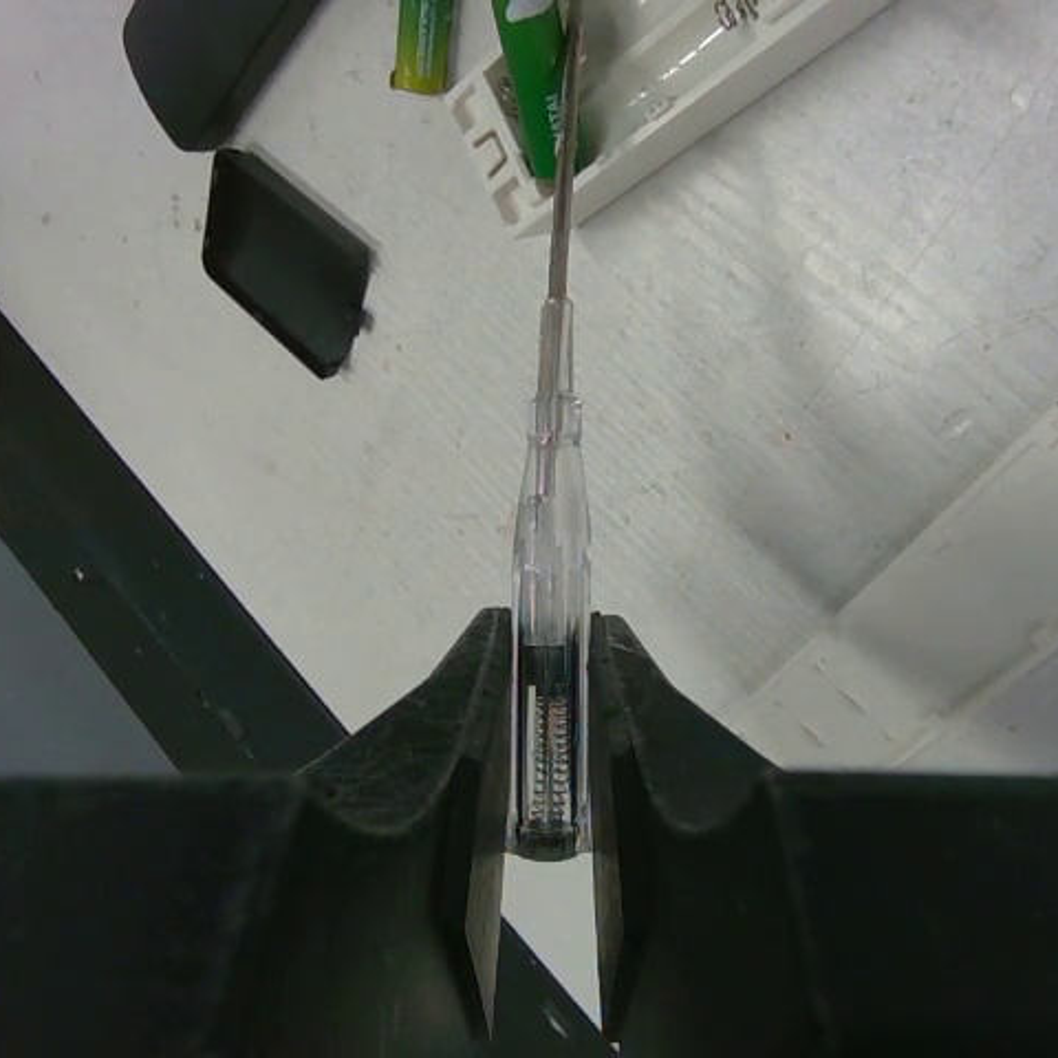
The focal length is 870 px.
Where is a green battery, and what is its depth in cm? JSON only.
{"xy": [422, 82], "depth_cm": 17.9}
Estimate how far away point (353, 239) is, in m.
0.216
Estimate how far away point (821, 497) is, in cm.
16.5
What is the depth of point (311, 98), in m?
0.211
